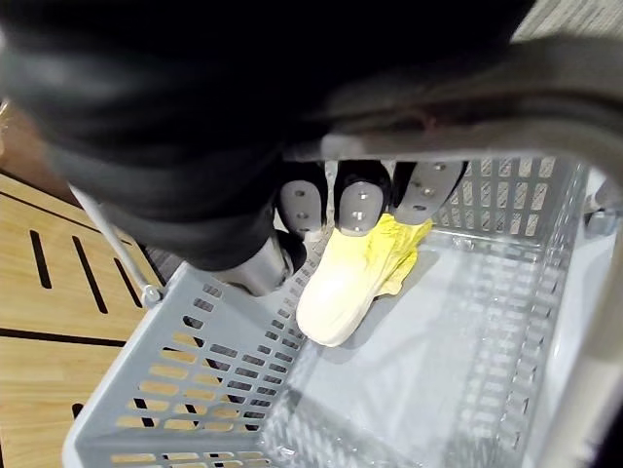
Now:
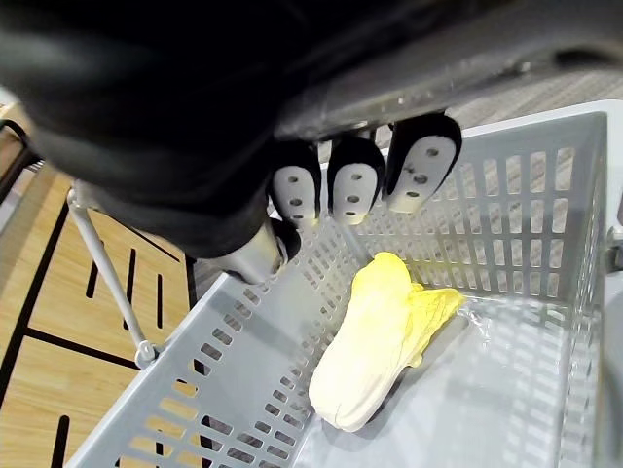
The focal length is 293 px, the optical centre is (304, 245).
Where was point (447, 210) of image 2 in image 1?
hidden
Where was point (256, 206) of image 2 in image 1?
on the gripper
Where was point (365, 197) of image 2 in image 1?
moved
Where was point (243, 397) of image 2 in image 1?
hidden
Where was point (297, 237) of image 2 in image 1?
on the gripper
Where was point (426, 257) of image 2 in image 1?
hidden
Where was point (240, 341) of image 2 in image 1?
hidden
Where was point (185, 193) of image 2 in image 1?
on the gripper
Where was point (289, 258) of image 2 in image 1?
on the gripper
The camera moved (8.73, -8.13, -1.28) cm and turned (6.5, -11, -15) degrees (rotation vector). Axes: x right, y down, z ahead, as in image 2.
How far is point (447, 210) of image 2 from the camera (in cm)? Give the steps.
In image 1: hidden, so can't triangulate
Depth by eye ≈ 24.9 cm
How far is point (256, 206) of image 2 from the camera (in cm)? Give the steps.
In image 1: it moves with the camera, so can't triangulate
Depth by eye ≈ 7.4 cm
